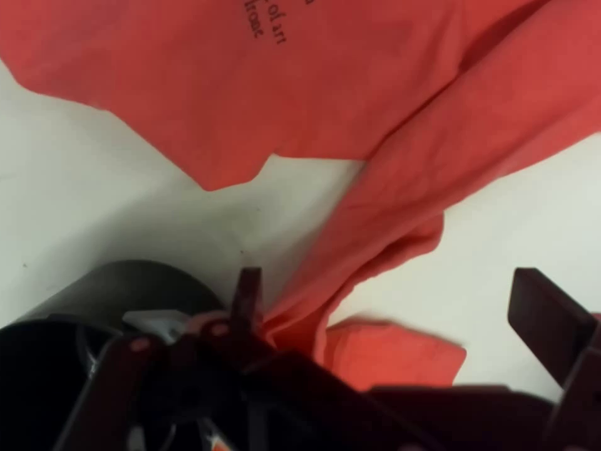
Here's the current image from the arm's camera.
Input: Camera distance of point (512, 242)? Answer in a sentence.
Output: From the viewpoint of this photo, point (512, 242) is 0.255 m away.
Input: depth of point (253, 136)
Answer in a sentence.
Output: From where the picture was taken, point (253, 136) is about 0.216 m away.
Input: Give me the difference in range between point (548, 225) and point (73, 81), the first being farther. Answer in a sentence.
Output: The extra depth of point (548, 225) over point (73, 81) is 0.062 m.
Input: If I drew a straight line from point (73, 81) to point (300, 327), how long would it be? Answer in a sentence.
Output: From point (73, 81) to point (300, 327) it is 0.152 m.
